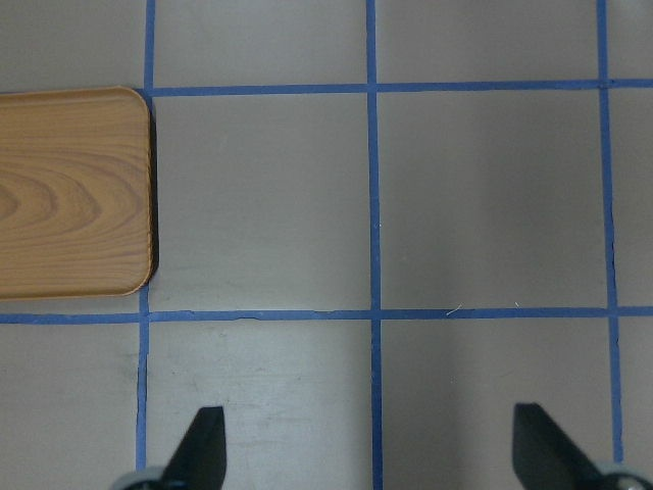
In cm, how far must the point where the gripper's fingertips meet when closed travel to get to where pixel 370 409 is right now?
34.0

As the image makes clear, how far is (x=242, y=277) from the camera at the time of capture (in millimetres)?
494

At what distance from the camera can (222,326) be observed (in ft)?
1.61

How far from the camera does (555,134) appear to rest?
497 millimetres

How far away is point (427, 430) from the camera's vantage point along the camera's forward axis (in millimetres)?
478

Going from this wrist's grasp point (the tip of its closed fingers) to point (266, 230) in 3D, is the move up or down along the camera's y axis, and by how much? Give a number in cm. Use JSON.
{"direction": "up", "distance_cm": 7.3}

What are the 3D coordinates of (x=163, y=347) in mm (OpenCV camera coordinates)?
(-174, 107, 490)

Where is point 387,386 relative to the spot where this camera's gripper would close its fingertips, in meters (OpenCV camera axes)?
(0.046, 0.087, 0.322)

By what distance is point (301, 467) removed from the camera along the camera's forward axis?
1.568 ft

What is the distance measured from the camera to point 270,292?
49.2 centimetres

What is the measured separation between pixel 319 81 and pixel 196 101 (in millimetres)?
135

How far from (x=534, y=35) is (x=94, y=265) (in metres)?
0.53

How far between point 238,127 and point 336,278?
0.19 m

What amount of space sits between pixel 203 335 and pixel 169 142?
0.684 feet

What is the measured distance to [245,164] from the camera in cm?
50.3

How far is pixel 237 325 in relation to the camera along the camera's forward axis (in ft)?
1.61

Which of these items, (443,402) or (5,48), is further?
(5,48)

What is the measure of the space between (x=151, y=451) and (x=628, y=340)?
0.50 metres

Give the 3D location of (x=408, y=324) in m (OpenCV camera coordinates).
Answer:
(0.080, 0.082, 0.486)

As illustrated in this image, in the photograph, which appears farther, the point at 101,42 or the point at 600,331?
the point at 101,42

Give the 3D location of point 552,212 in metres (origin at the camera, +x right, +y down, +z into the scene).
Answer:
(0.230, -0.033, 0.491)

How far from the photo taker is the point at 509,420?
47.7 centimetres

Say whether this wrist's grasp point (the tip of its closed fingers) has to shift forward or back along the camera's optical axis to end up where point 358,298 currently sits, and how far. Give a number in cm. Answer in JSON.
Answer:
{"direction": "forward", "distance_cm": 32.9}

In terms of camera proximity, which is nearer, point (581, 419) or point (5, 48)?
point (581, 419)

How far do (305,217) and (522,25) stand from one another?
0.31 m
